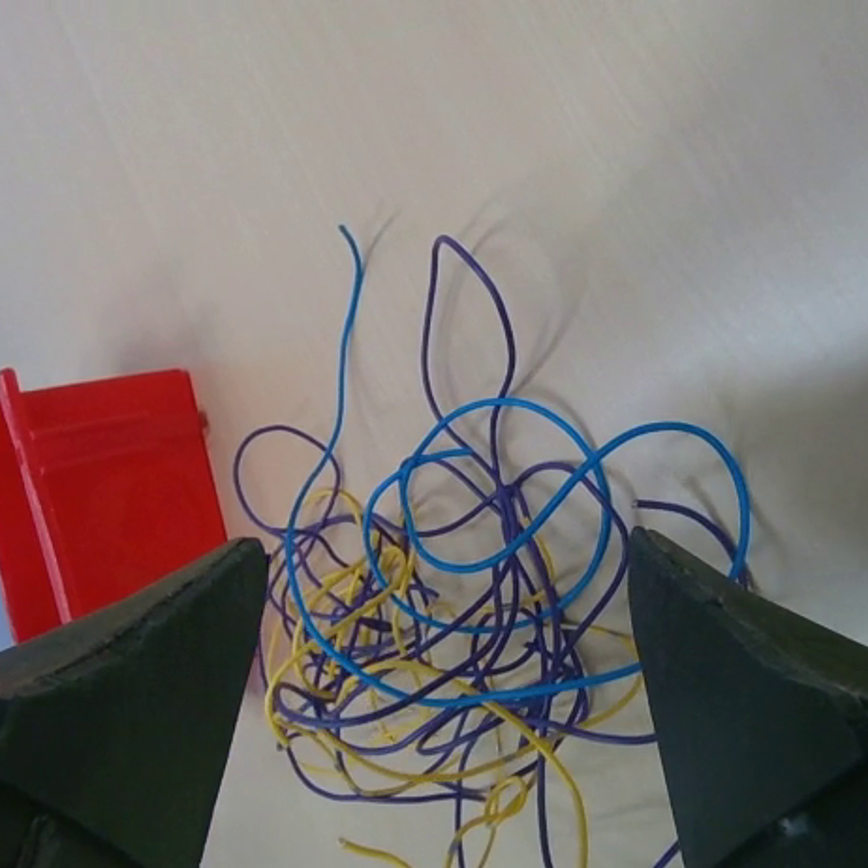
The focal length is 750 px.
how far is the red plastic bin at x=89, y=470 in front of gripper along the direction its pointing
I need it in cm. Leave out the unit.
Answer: 11.4
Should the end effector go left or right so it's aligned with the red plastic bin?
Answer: left
